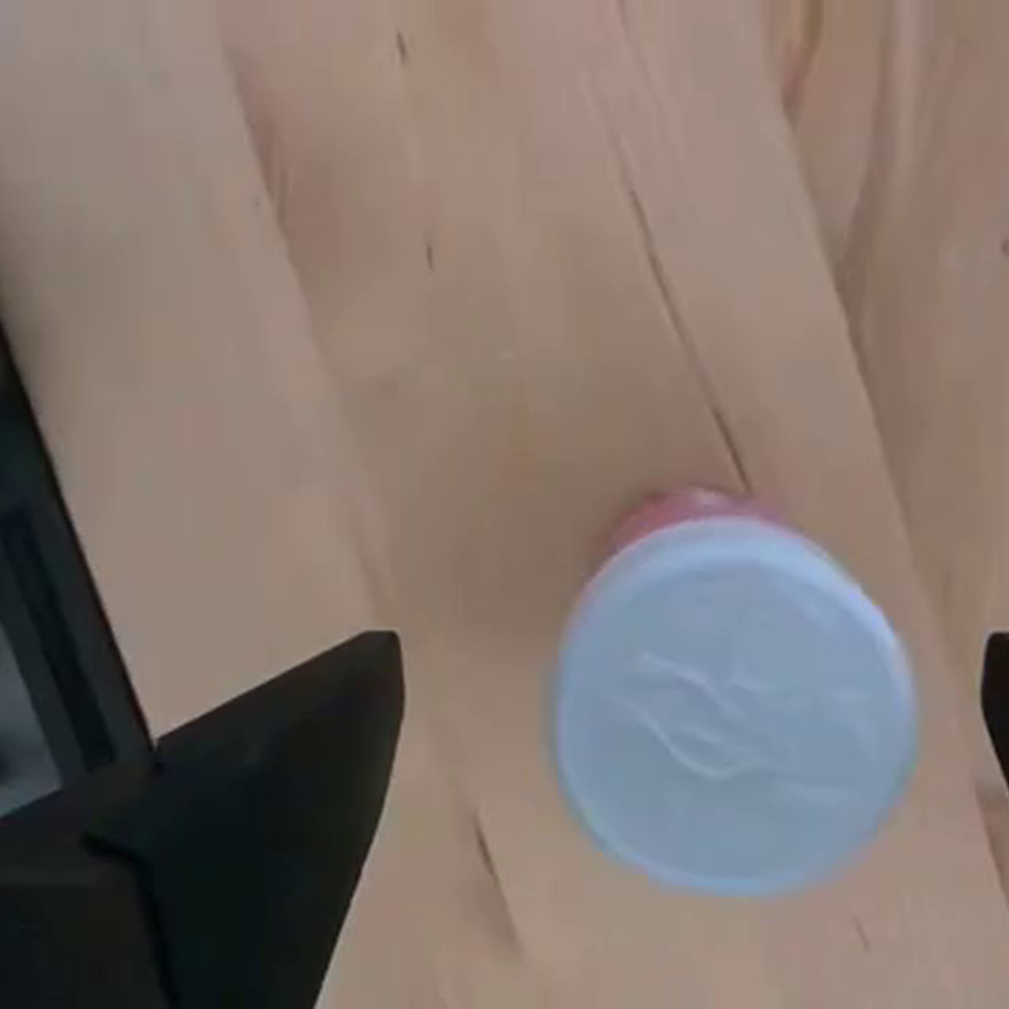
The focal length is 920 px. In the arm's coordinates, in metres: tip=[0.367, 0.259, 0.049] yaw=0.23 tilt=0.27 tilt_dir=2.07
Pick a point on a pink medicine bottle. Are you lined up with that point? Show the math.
Pink medicine bottle: at (730, 713)
Where the gripper would land: (704, 665)
Error right in the picture ≈ 0.002 m
Error up in the picture ≈ 0.001 m
Picture right, in the arm's axes = (cos(yaw), sin(yaw)) = (cos(0.23), sin(0.23)) = (0.974, 0.228)
Picture up, in the arm's axes = (-sin(yaw), cos(yaw)) = (-0.228, 0.974)
Move = error right · picture right + error up · picture up = 0.002 · (0.974, 0.228) + 0.001 · (-0.228, 0.974) = (0.002, 0.001) m
New position = tip + move = (0.367, 0.259) + (0.002, 0.001) = (0.369, 0.260) m
Distance to move = √(0.002² + 0.001²) = 0.002 m
Lined up (within 0.02 m)? 0.002 < 0.02, so yes
